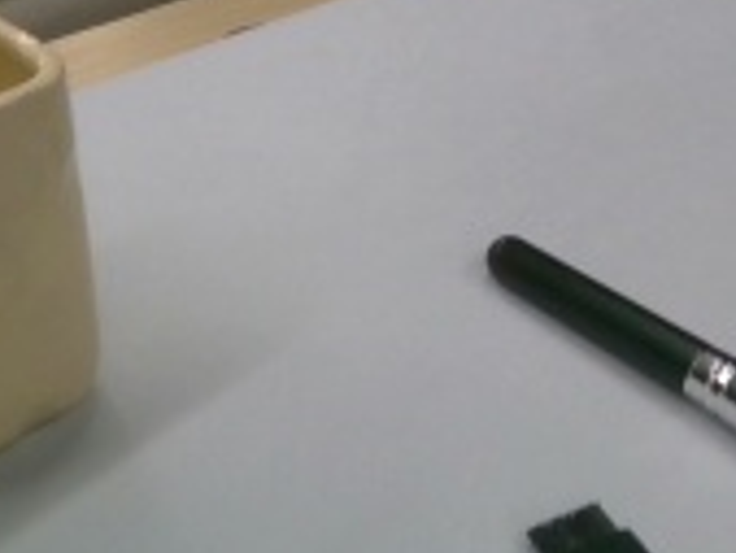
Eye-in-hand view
the point at (293, 167) or the point at (524, 93) nearer camera:
point at (293, 167)
the point at (163, 463) or the point at (725, 76) nearer camera:
point at (163, 463)
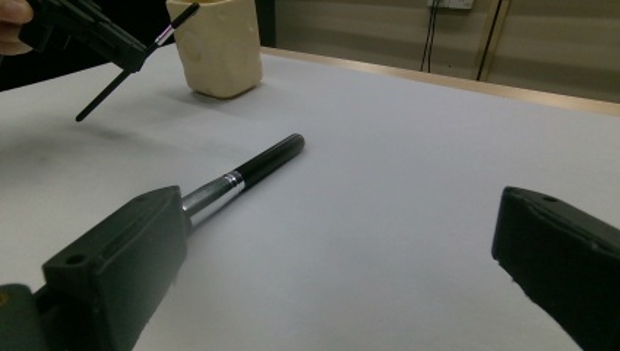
the point at (427, 236) or the point at (391, 306) nearer camera:
point at (391, 306)
the point at (455, 291) or the point at (499, 51) nearer camera:
point at (455, 291)
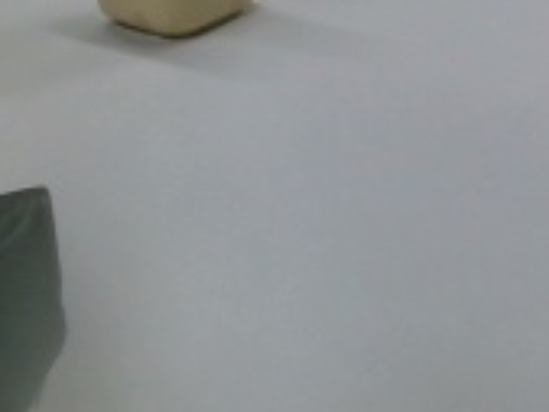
the point at (433, 82) or the point at (479, 407) nearer camera:
point at (479, 407)
the point at (521, 60) or the point at (73, 56) nearer camera:
point at (521, 60)
